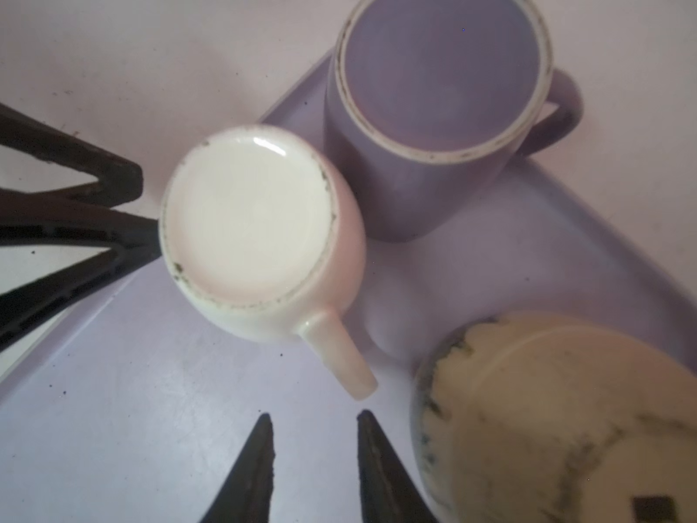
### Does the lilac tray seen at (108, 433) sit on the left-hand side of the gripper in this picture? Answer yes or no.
yes

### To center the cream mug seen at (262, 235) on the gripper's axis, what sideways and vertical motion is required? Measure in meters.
The alignment correction needed for the cream mug seen at (262, 235) in the end effector's frame is 0.013 meters to the left and 0.056 meters up.

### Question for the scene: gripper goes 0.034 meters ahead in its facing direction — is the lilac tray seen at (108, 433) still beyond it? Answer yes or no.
yes

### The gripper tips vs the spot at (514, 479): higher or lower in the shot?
In the shot, the gripper tips appear higher than the spot at (514, 479).

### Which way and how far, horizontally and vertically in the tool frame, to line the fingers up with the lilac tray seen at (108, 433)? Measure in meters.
Move the gripper 0.123 meters to the left and 0.083 meters down.

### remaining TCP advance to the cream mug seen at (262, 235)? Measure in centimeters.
It's 1.6 centimeters.

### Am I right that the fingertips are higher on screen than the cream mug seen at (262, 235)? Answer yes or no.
No.

